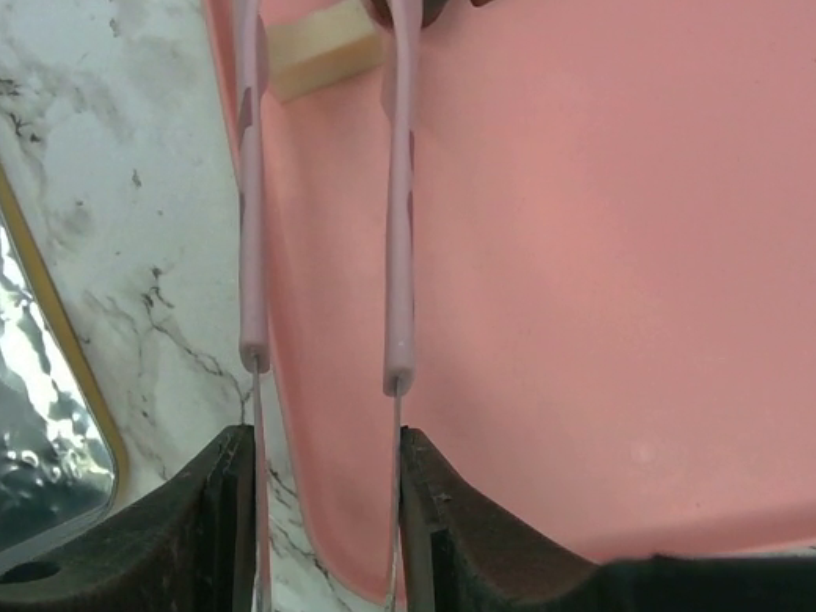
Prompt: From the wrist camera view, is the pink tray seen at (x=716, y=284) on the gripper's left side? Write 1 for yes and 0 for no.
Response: 0

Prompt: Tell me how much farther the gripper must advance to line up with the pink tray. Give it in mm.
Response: 74

